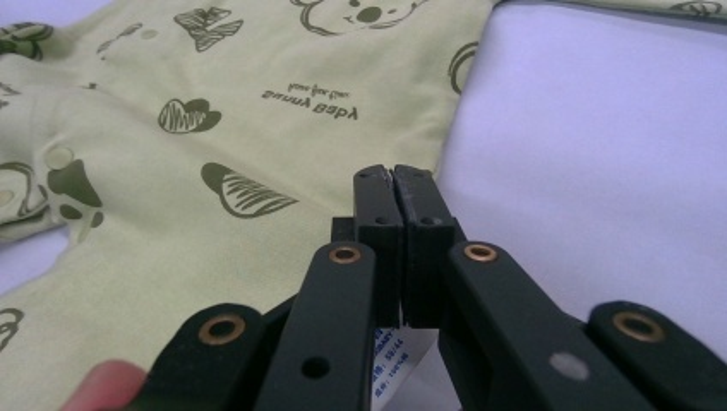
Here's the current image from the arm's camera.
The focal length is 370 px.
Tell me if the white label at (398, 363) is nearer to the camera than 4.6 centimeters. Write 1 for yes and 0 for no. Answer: 0
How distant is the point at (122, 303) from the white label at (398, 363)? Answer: 9.0 centimeters
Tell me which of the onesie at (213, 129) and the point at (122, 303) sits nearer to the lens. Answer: the point at (122, 303)
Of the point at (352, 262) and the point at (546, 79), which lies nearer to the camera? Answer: the point at (352, 262)
